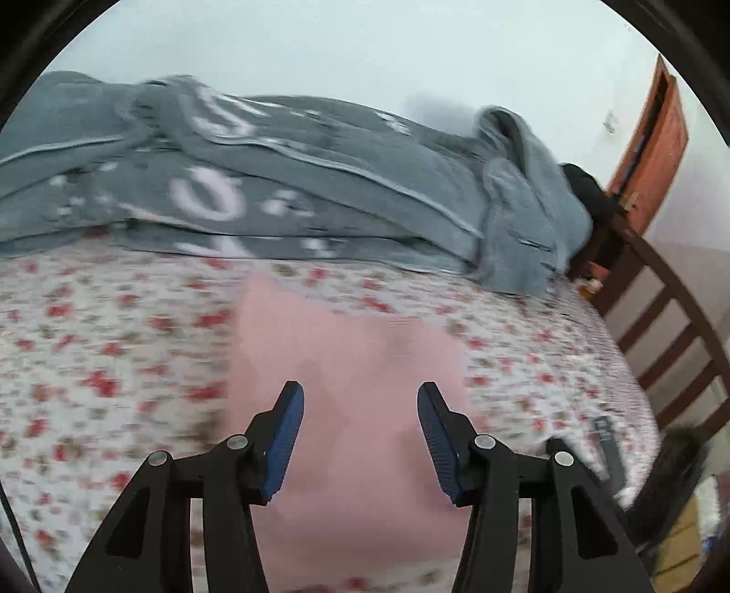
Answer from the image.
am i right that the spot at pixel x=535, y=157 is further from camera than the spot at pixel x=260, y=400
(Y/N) Y
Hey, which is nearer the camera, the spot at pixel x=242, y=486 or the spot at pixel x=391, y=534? the spot at pixel x=242, y=486
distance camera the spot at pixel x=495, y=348 397 millimetres
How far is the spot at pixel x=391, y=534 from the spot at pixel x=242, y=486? 178 millimetres
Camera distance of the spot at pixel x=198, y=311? 282 millimetres
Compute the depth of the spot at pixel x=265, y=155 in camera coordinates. 314 millimetres
